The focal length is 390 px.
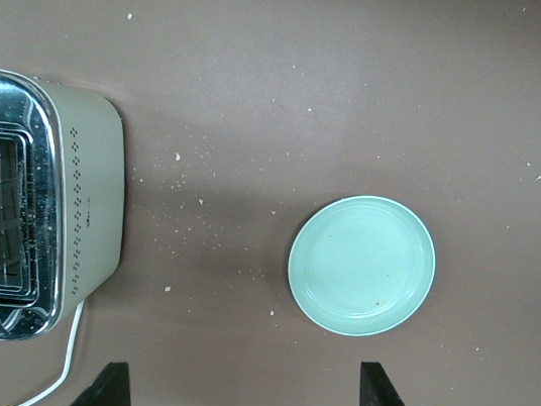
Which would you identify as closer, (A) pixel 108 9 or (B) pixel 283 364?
(A) pixel 108 9

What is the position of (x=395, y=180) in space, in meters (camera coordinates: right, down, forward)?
(0.167, -0.030, 0.524)

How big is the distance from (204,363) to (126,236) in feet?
0.712

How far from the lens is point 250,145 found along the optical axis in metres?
0.514

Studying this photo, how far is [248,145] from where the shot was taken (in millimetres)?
513

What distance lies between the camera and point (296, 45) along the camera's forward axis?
493 millimetres

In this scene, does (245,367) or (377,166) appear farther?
(245,367)

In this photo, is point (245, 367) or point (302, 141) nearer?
point (302, 141)

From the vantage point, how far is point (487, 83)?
1.654 ft

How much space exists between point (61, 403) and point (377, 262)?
0.518 metres

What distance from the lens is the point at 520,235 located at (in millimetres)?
540

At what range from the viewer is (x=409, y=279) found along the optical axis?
539 mm

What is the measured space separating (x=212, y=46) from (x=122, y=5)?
0.117m

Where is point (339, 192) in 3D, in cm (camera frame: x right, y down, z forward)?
(9.3, -1.4, 52.6)

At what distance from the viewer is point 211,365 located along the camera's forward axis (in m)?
0.567

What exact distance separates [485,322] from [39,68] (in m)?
0.698

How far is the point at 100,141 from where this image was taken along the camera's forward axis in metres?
0.424

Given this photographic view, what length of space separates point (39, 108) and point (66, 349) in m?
0.389

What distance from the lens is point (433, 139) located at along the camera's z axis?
1.692 ft

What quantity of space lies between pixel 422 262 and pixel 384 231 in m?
0.068

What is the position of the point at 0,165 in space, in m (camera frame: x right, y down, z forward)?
(-0.252, -0.035, 0.365)
